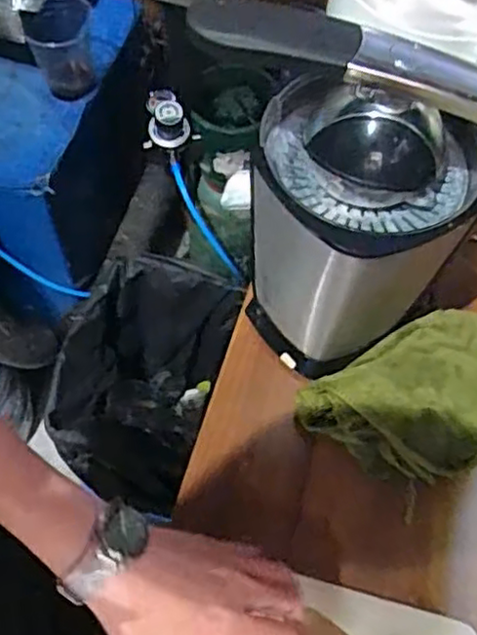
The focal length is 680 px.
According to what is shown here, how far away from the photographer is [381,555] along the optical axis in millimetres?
538

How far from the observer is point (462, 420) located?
556 millimetres

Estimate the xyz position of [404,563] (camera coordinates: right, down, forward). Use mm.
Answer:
(130, 194, 535)

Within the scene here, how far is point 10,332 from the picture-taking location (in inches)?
37.88

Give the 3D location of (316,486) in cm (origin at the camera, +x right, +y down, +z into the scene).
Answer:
(6.5, 14.0, 56.4)

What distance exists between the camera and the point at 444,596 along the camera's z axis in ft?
1.729

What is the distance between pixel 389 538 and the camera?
21.54 inches

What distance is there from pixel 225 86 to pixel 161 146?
0.396 feet

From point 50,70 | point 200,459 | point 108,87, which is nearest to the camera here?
point 200,459

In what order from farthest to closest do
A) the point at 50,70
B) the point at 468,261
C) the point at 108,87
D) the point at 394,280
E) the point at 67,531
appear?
the point at 108,87
the point at 50,70
the point at 468,261
the point at 394,280
the point at 67,531

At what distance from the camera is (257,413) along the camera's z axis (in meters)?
0.587

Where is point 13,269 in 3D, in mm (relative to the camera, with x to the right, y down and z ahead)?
(-328, -70, 1003)

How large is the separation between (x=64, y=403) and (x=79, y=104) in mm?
418

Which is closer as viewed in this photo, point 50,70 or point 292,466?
point 292,466

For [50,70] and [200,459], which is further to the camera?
[50,70]

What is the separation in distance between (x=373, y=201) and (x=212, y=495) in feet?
0.852

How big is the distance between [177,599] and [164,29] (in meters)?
0.866

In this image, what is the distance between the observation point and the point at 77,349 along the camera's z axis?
1024mm

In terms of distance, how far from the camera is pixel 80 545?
14.63 inches

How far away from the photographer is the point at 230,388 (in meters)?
0.597

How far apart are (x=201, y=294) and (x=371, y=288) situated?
0.638m

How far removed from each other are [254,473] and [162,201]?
0.671 meters

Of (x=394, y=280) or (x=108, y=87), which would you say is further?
(x=108, y=87)
